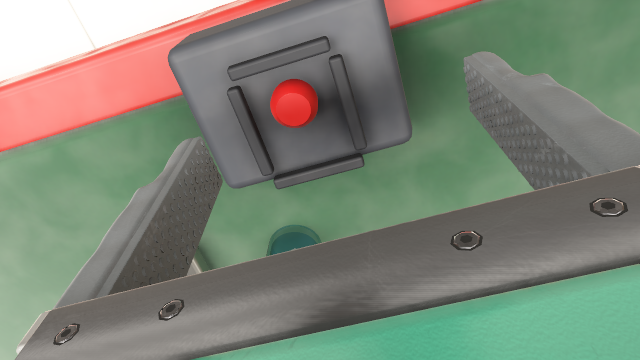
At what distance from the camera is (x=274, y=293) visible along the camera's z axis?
0.071m

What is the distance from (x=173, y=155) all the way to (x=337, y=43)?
0.120 meters

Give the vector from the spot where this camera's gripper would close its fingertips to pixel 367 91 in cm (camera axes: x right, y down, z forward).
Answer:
(2.2, -2.9, 7.6)

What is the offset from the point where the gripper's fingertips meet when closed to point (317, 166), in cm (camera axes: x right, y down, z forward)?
(-0.8, 1.5, 9.6)

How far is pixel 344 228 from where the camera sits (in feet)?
1.220

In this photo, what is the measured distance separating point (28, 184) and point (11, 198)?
0.023 meters

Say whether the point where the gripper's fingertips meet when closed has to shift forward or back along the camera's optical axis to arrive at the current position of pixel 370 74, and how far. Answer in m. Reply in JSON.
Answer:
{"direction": "forward", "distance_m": 0.071}

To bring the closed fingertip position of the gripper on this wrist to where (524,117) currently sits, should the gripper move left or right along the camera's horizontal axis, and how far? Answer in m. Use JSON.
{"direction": "right", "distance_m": 0.050}

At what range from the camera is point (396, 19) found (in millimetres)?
297

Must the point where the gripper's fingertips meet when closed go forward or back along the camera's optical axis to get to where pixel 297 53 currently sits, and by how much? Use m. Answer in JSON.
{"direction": "forward", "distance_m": 0.057}

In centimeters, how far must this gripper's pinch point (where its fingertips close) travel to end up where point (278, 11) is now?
9.9

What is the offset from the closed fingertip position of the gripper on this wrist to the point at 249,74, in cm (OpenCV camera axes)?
(-4.6, -3.6, 6.4)

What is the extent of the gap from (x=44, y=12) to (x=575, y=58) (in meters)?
1.217

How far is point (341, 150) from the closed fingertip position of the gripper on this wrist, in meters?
0.096

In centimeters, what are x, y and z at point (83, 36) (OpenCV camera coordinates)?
(-60.6, -36.7, 111.9)

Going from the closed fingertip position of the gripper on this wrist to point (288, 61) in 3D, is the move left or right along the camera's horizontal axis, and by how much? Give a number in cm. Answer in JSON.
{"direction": "left", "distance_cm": 2.3}

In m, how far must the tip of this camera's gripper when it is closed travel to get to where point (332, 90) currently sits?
0.081

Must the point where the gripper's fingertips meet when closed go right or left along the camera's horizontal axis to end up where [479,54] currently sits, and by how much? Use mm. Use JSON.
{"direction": "right", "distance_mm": 54}

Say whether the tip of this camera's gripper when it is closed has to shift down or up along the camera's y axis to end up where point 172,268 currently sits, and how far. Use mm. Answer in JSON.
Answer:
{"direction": "down", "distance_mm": 51}

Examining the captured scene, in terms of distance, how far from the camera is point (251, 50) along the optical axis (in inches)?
9.78
